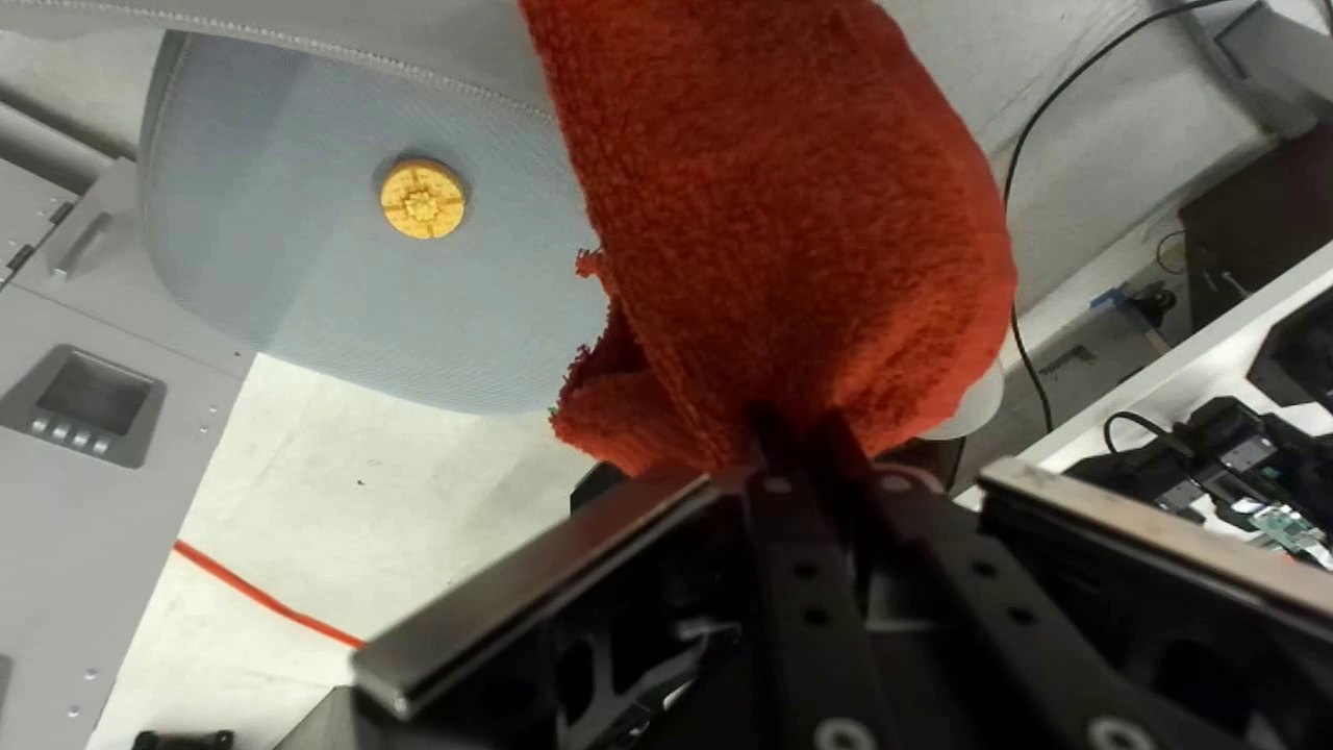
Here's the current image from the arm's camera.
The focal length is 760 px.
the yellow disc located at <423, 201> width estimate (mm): 72
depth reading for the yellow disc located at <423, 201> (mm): 682
